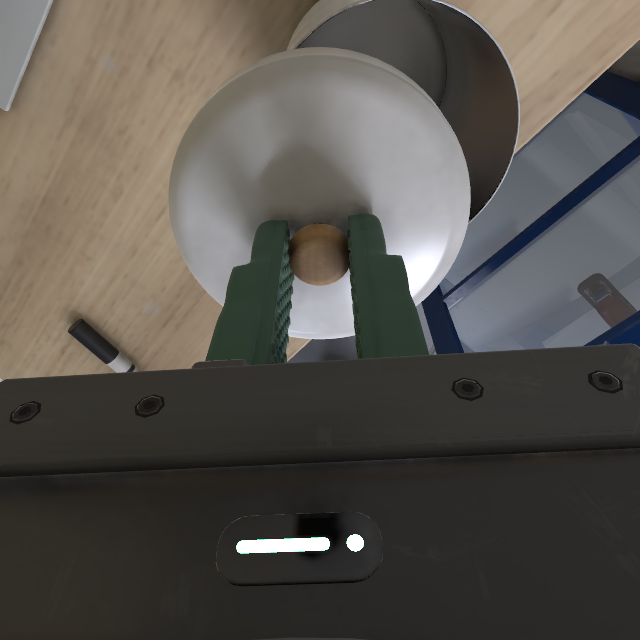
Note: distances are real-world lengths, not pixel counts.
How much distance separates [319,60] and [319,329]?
0.323 feet

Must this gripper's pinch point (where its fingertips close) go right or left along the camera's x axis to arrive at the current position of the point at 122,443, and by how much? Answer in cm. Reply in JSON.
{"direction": "left", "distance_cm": 2.9}

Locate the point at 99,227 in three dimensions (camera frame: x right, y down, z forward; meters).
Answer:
(-0.174, -0.073, 0.363)

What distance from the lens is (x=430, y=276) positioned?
177 millimetres

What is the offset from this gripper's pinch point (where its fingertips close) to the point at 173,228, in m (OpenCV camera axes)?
(-0.054, -0.007, 0.008)

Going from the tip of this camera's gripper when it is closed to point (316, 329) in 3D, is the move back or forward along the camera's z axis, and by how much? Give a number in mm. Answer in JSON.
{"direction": "forward", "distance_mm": 31}

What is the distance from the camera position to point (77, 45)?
0.29 meters

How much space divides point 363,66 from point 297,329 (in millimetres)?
99

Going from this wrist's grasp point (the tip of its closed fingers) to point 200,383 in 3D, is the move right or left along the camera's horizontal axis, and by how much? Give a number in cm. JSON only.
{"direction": "left", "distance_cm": 2.0}

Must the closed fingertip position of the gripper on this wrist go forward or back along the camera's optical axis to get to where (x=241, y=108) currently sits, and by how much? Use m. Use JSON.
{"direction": "back", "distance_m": 0.021}

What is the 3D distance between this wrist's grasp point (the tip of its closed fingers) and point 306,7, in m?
0.20

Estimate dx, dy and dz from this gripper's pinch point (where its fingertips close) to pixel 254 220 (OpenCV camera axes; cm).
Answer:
(-2.3, -0.7, -0.3)

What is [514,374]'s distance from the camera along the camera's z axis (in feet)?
0.24

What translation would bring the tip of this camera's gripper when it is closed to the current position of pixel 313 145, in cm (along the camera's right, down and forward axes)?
(-0.2, -2.8, -1.7)

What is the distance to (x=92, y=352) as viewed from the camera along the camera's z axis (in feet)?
1.38

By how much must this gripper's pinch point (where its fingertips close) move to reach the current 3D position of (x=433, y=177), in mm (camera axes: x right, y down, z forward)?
(38, -20, -9)

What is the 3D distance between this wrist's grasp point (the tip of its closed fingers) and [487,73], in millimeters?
123

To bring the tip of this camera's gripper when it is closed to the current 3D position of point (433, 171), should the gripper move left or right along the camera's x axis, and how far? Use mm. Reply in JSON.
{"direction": "right", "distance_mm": 37}

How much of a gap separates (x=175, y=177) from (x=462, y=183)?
0.10 m

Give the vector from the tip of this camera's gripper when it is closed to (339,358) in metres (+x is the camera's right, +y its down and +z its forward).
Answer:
(0.055, 0.136, 1.136)
